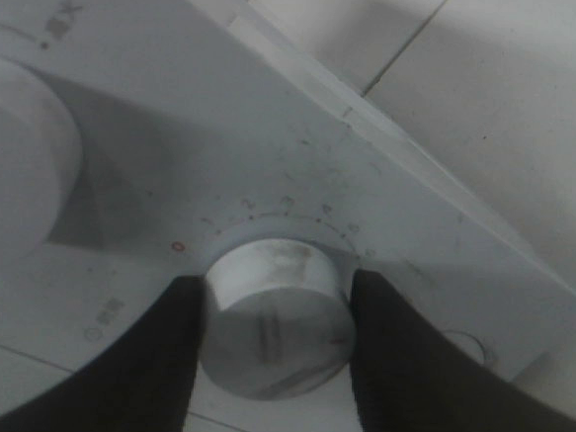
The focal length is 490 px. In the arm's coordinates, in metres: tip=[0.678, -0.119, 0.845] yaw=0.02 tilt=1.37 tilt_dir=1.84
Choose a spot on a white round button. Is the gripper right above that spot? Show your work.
White round button: at (18, 141)
Spot straight below the gripper: (272, 311)
Gap right in the picture ≈ 0.014 m, ignoring height (the point only appears left of the landing spot because of the viewpoint)
Gap up in the picture ≈ -0.005 m, ignoring height (the point only appears above the landing spot because of the viewpoint)
Picture right, in the arm's axes = (cos(yaw), sin(yaw)) = (cos(0.02), sin(0.02)) = (1.000, 0.020)
Picture up, in the arm's axes = (-sin(yaw), cos(yaw)) = (-0.020, 1.000)
Move = gap right × picture right + gap up × picture up = 0.014 × (1.000, 0.020) + (-0.005) × (-0.020, 1.000) = (0.014, -0.005) m
Goal = tip + move = (0.678, -0.119) + (0.014, -0.005) = (0.692, -0.124) m
Length of the move = √(0.014² + (-0.005)²) = 0.015 m
Lined up (within 0.02 m)? 0.015 < 0.02, so yes
